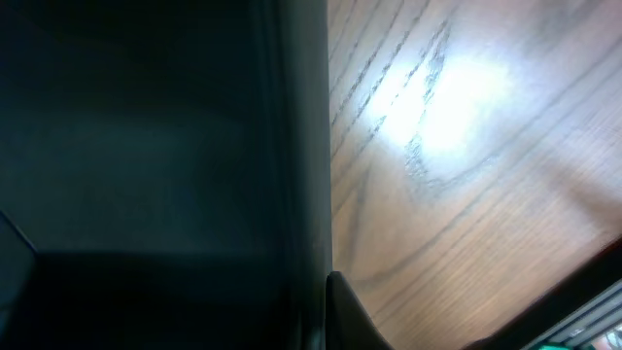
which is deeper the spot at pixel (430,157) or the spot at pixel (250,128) the spot at pixel (430,157)
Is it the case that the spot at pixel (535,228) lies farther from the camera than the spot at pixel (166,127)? yes
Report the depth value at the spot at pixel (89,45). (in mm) approximately 119 millimeters
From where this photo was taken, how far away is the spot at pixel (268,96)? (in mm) approximately 137 millimeters
